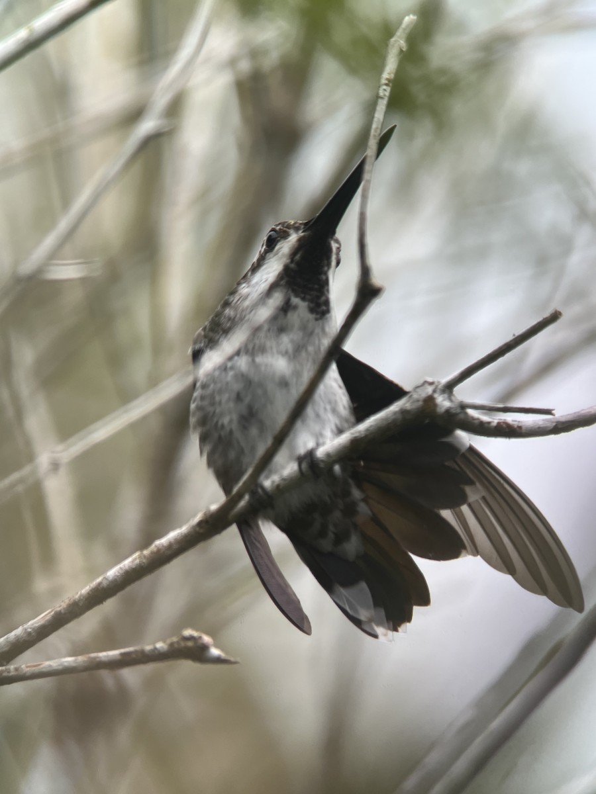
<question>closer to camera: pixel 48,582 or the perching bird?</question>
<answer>the perching bird</answer>
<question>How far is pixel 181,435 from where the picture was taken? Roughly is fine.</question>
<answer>approx. 369mm</answer>
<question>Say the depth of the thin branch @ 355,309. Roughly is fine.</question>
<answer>approx. 198mm</answer>
